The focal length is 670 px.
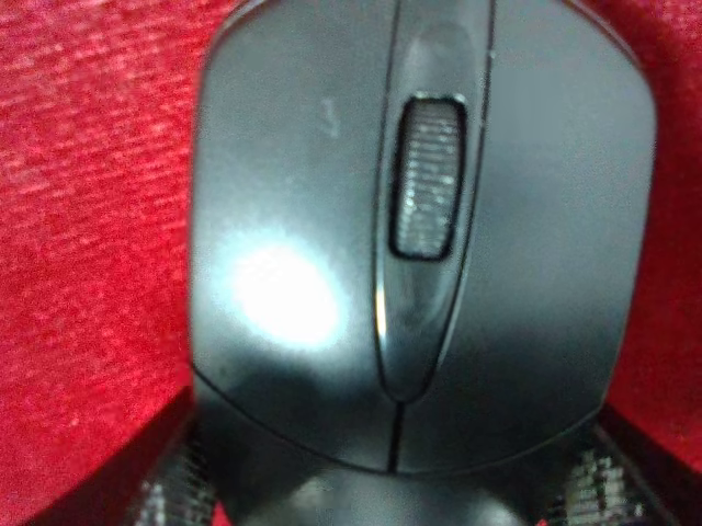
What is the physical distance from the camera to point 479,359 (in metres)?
0.094

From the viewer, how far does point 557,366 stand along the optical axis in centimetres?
9.4

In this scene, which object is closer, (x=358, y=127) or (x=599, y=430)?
(x=358, y=127)

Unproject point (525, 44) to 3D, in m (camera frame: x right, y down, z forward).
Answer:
(0.021, -0.027, 0.084)

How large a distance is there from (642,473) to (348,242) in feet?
0.174

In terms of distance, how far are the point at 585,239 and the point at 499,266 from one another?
0.012m

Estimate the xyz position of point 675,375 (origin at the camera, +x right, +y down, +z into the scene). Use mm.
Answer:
(63, 22, 132)

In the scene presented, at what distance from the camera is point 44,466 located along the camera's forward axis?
14.3 centimetres

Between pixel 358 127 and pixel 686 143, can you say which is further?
pixel 686 143

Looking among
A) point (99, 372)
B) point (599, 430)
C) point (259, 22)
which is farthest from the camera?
point (99, 372)

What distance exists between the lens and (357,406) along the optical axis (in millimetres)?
94

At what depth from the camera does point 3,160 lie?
0.108 metres

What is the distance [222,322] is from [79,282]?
0.135ft

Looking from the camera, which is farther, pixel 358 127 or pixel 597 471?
pixel 597 471

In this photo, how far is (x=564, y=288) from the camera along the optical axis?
9.2 cm

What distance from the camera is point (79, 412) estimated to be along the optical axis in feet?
0.444

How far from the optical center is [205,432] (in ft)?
0.320

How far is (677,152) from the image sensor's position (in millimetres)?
109

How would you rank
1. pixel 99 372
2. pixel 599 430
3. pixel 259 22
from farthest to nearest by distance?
1. pixel 99 372
2. pixel 599 430
3. pixel 259 22

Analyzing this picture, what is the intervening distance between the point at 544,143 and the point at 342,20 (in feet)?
0.099

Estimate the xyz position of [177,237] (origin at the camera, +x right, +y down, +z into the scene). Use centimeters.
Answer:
(-3.0, -0.5, 11.5)

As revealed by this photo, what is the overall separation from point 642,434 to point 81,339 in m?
0.098

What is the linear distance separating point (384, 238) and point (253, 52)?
0.095 feet
